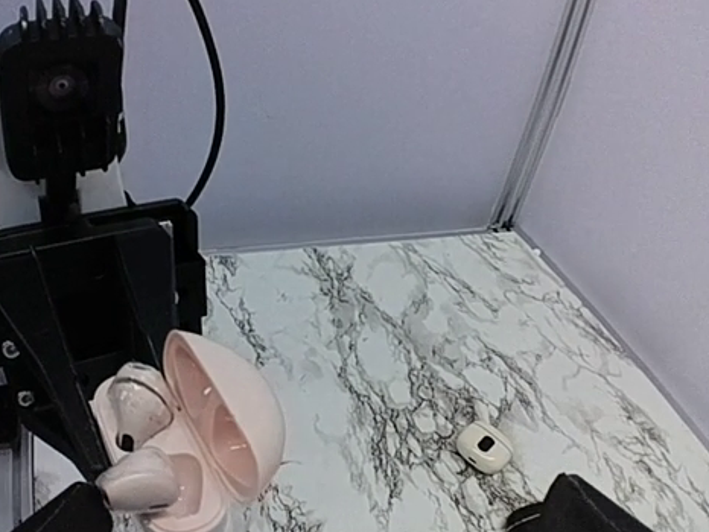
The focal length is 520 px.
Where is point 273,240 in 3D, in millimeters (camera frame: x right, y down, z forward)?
(-116, -36, 744)

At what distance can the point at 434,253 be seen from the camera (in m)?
0.743

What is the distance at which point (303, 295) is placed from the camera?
0.614 m

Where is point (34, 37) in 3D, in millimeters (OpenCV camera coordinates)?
(-82, -59, 108)

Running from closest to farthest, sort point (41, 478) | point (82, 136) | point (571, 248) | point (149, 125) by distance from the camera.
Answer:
point (82, 136)
point (41, 478)
point (149, 125)
point (571, 248)

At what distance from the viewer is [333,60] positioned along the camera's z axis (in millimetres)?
613

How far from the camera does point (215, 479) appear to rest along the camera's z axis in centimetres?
10.6

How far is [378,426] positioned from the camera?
48.5cm

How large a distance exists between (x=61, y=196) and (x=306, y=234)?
1.980ft

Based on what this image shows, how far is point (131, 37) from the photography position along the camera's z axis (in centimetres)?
49.4

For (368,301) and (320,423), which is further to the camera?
(368,301)

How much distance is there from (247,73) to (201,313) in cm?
44.0

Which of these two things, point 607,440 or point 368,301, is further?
point 368,301

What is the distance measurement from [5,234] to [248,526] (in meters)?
0.316

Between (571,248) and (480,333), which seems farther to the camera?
(571,248)

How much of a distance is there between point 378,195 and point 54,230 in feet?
2.084

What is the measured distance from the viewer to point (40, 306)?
131 millimetres

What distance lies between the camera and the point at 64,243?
15.0cm

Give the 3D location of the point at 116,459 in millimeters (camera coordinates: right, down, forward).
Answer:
(-54, 45, 106)

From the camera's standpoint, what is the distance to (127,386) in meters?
0.111

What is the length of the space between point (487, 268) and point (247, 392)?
0.665 metres

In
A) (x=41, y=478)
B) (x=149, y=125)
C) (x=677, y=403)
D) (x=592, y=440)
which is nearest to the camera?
(x=41, y=478)

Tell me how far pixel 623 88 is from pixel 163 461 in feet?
2.465
